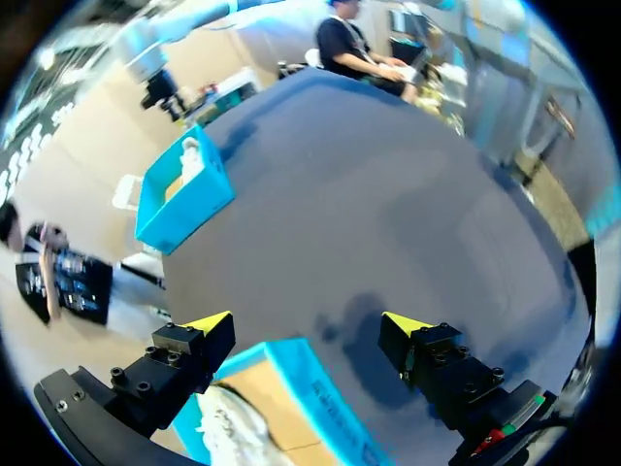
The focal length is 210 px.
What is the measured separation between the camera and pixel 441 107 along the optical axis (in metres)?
1.311

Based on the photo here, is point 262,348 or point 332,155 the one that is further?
point 332,155

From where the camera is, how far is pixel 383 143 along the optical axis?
0.474 metres

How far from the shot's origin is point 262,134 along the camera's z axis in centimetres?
65.0

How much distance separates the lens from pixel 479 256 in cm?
29.7

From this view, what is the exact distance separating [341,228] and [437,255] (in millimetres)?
201

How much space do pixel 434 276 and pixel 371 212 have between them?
0.181m

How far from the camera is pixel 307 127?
1.930 ft

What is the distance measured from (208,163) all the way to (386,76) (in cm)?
111.6

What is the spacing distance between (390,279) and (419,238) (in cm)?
9.9

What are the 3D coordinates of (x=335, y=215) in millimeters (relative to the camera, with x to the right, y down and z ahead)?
(56, -48, 430)

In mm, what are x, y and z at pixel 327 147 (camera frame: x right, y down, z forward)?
(52, -248, 523)

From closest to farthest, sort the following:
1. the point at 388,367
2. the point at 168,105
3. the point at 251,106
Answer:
the point at 388,367 → the point at 168,105 → the point at 251,106

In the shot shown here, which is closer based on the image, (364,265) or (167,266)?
(364,265)

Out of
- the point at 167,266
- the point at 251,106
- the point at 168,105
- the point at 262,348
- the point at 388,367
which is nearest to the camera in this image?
the point at 262,348

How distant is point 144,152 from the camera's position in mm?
1860

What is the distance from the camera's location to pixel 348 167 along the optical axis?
0.472m

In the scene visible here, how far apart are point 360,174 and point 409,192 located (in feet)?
0.406

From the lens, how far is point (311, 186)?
1.575 ft

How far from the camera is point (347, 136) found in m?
0.520

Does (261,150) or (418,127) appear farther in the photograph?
(261,150)

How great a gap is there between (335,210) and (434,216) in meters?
0.212

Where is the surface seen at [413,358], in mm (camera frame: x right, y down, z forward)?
(45, 52, 68)
